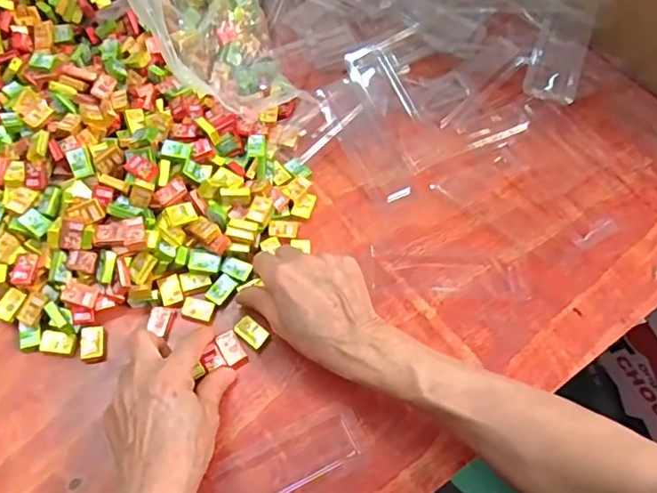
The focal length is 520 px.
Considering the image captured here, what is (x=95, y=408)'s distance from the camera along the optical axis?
15.12 inches

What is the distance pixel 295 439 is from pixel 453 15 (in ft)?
1.387

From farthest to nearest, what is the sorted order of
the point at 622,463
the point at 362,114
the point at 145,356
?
the point at 362,114
the point at 145,356
the point at 622,463

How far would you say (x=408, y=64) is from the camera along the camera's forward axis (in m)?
0.551

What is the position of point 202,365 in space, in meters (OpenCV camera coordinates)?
(-0.098, 0.092, 0.396)

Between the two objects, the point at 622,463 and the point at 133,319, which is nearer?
the point at 622,463

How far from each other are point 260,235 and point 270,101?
0.146m

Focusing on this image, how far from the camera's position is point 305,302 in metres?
0.366

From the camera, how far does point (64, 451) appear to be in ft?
1.206

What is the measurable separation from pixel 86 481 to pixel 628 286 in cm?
46.2

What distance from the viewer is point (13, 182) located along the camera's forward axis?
435mm

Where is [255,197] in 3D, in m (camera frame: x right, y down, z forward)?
(-0.065, -0.044, 0.455)

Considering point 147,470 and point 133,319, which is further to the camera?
point 133,319

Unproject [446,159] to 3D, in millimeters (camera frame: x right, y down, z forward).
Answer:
(113, -84, 513)

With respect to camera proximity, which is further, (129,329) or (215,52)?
(215,52)

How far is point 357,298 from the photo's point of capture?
0.378 meters

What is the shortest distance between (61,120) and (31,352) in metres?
0.214

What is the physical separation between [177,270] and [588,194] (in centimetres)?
38.5

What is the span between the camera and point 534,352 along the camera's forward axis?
1.421 feet

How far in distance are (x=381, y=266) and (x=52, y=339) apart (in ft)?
0.914

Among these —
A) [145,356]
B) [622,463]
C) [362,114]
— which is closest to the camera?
[622,463]

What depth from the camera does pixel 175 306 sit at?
420mm

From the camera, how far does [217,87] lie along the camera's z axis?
51.9 cm
